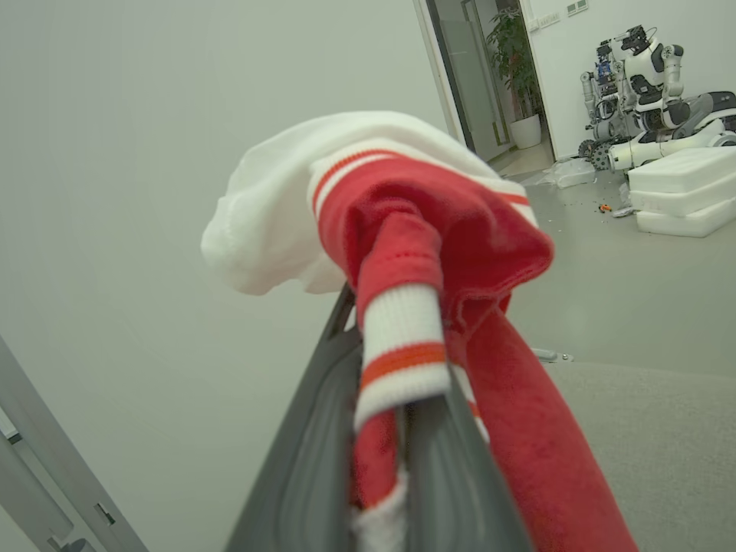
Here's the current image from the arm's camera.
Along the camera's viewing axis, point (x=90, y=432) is 43.7 centimeters out.
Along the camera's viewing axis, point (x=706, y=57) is 248.3 centimeters out.
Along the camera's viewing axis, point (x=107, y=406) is 45.0 centimeters out.
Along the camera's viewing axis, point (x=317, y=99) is 68.8 centimeters out.
